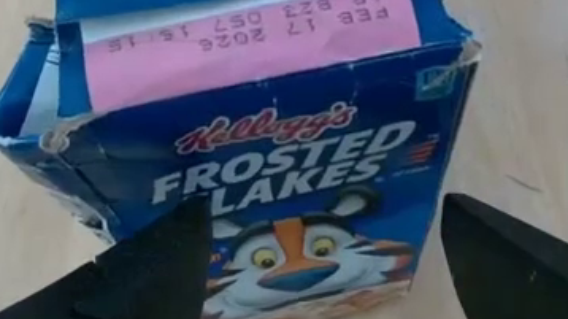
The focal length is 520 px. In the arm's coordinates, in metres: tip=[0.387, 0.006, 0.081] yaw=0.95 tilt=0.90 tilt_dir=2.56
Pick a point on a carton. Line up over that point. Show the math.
Carton: pixel (243, 72)
Spot straight below the gripper: (324, 212)
Gap right in the image ≈ -0.012 m
Gap up in the image ≈ 0.005 m
Image right, in the arm's axes = (cos(yaw), sin(yaw)) = (cos(0.95), sin(0.95)) = (0.582, 0.813)
Image up, in the arm's axes = (-sin(yaw), cos(yaw)) = (-0.813, 0.582)
Move = gap right × image right + gap up × image up = -0.012 × (0.582, 0.813) + 0.005 × (-0.813, 0.582) = (-0.011, -0.007) m
New position = tip + move = (0.387, 0.006) + (-0.011, -0.007) = (0.376, -0.001) m
Length of the move = √((-0.011)² + (-0.007)²) = 0.013 m
Lined up already (within 0.02 m)? 0.013 < 0.02, so yes
